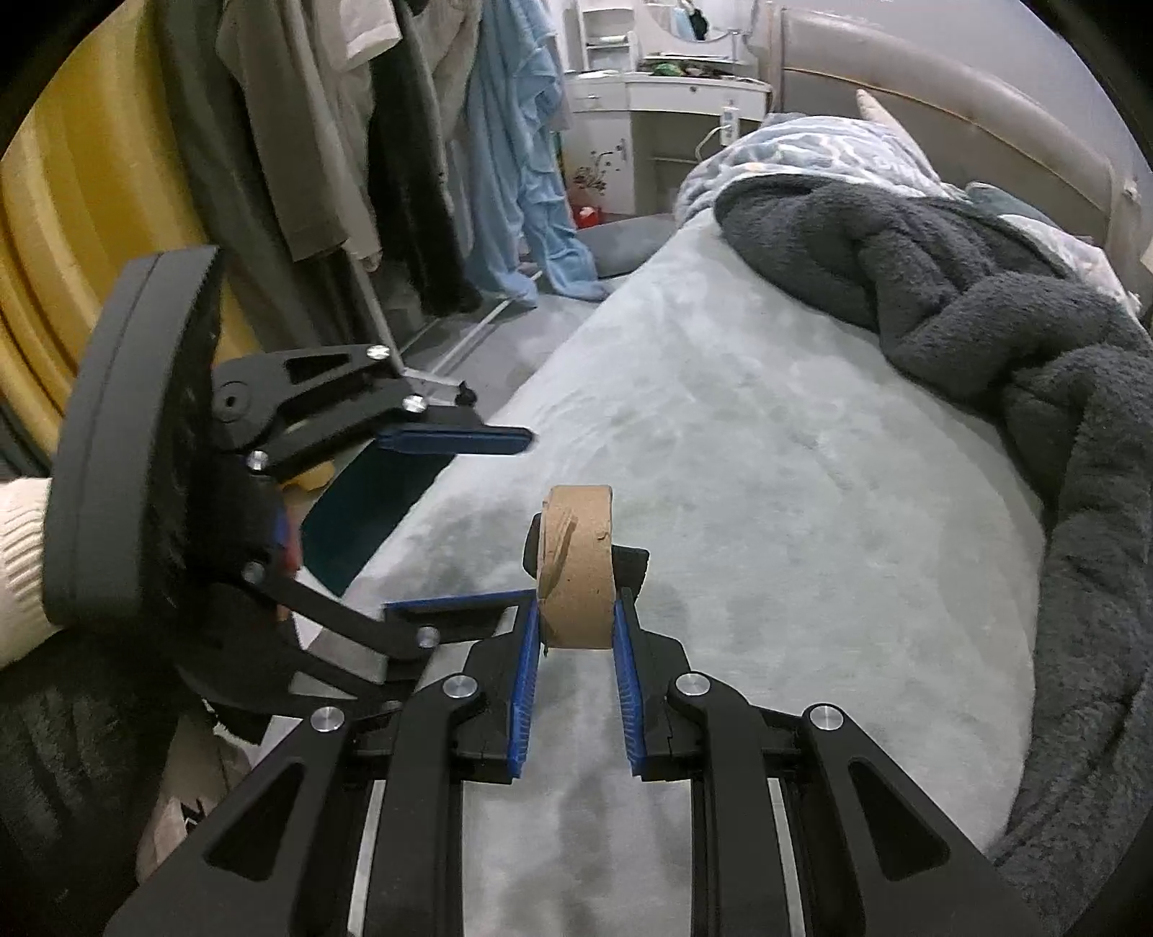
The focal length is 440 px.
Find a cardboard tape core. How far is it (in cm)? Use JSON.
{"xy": [574, 551], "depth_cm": 11.3}
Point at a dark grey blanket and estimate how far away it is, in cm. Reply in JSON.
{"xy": [870, 255], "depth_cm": 27.1}
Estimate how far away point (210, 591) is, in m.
0.09
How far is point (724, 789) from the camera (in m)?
0.05
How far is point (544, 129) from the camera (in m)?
0.92
